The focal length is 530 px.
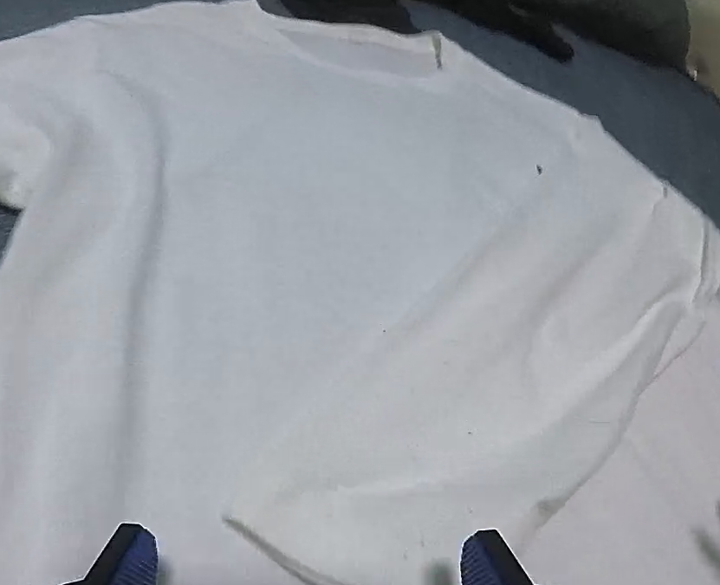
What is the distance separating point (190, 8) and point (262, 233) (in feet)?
0.86

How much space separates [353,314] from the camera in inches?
8.12

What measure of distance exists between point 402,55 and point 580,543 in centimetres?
38.7

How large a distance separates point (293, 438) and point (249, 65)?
0.26m

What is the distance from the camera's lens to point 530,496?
175 mm

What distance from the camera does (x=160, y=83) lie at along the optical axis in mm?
272

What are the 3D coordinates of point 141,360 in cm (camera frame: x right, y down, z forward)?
(-7.0, 2.0, 16.1)

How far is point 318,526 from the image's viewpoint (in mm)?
145

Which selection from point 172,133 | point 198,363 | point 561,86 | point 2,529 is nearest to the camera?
point 2,529

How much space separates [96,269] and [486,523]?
160mm

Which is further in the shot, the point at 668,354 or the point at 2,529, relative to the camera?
the point at 668,354

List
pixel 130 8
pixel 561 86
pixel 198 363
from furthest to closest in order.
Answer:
pixel 561 86 > pixel 130 8 > pixel 198 363

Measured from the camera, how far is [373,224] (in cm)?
24.7

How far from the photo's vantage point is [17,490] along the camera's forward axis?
0.389 feet

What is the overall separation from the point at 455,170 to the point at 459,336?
12.6 cm

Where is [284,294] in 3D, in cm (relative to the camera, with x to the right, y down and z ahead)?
(-2.8, 0.0, 20.2)

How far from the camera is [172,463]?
0.471 ft

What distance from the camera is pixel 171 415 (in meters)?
0.15

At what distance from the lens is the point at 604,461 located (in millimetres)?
198

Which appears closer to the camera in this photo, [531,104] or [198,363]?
[198,363]

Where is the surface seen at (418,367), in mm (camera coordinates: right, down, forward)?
(22, 28, 199)

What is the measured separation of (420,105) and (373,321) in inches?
8.21

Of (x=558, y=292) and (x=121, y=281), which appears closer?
(x=121, y=281)
